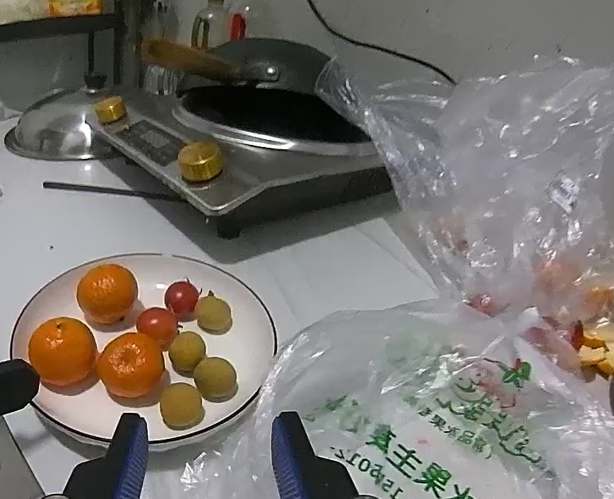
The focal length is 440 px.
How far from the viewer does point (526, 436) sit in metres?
0.252

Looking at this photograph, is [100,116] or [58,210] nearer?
[58,210]

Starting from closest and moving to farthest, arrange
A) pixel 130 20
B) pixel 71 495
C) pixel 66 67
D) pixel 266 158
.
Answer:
pixel 71 495 < pixel 266 158 < pixel 130 20 < pixel 66 67

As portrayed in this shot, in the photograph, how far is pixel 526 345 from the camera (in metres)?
0.286

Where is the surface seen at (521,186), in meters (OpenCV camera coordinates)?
(0.206, -0.064, 0.378)

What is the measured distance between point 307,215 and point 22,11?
3.091ft

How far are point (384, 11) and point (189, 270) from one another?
618mm

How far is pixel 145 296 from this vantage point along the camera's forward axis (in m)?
0.324

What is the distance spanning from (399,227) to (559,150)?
0.787ft

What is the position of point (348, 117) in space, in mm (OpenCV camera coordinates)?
(57, -166, 535)

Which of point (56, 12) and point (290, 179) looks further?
point (56, 12)

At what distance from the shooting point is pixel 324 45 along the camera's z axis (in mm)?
787

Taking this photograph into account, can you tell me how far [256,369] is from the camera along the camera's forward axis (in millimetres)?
271

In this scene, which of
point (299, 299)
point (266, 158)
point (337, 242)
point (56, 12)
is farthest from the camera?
point (56, 12)

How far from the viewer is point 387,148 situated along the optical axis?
496 mm

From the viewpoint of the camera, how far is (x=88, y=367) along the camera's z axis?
0.234 meters

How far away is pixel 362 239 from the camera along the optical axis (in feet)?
1.648

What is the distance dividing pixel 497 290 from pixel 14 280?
44.3 centimetres

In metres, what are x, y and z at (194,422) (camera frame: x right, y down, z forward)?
(-0.064, 0.101, 0.235)

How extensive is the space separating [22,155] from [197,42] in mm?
478

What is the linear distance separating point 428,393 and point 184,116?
0.406m

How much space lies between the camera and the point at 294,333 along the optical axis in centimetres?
34.3

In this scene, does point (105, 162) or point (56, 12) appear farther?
point (56, 12)
